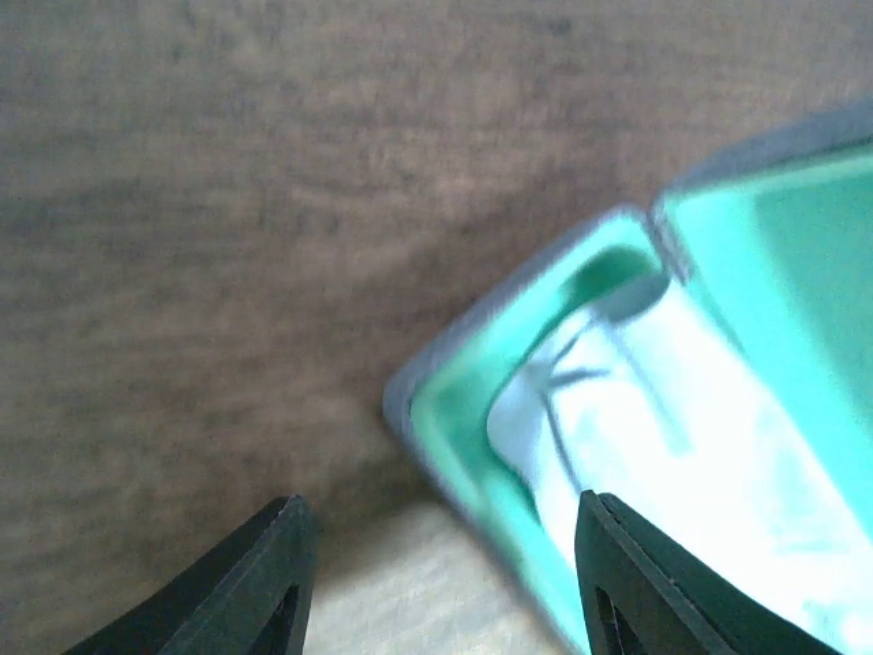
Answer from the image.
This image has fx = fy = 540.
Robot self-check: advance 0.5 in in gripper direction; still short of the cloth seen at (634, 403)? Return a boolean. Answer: true
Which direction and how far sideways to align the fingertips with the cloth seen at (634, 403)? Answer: Best guess: 4.0 cm right.
